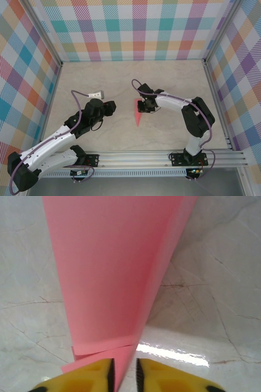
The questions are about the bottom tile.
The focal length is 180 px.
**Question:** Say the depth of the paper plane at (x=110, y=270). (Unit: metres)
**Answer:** 0.113 metres

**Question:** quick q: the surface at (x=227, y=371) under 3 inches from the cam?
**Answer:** nope

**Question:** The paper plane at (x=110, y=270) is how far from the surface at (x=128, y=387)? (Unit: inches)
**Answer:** 3.4 inches

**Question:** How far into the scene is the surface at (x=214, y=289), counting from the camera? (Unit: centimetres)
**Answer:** 10.3 centimetres

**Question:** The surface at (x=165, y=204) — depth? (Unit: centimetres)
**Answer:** 9.7 centimetres

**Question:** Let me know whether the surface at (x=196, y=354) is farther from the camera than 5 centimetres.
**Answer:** yep

